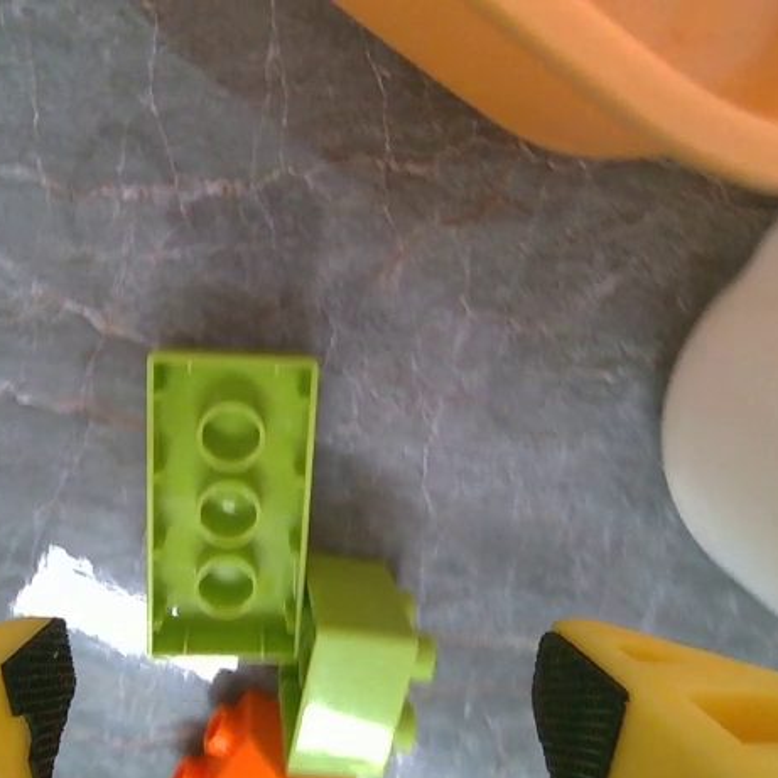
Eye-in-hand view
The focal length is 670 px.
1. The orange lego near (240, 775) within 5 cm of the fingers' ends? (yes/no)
No
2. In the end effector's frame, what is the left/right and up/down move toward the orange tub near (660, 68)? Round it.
4 cm to the right, 7 cm up
